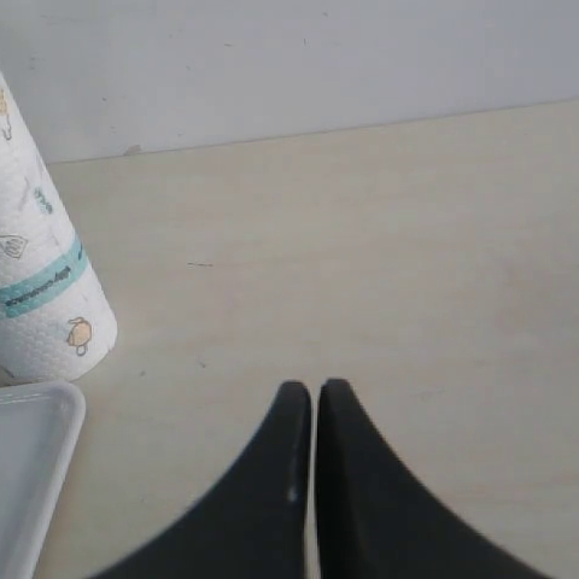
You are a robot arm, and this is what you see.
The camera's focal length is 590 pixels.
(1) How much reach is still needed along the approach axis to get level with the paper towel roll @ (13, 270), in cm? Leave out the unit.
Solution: 22.0
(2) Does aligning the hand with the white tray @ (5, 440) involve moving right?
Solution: no
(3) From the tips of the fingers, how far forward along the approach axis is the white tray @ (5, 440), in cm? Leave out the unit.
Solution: 20.3
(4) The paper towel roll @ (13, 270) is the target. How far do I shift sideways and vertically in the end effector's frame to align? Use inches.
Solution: left: 6.7; down: 2.0
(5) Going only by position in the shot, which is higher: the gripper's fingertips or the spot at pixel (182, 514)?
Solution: the gripper's fingertips
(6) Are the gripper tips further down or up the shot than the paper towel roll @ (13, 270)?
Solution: down
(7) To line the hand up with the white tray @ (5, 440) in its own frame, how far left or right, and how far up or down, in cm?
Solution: left: 18.6; down: 15.5
